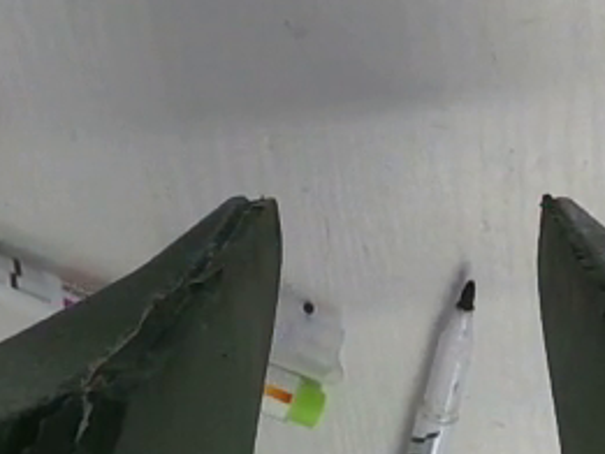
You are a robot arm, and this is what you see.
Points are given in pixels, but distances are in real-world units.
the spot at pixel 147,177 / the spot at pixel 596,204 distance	10.1 cm
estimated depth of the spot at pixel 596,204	20.1 cm
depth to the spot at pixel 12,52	19.9 cm
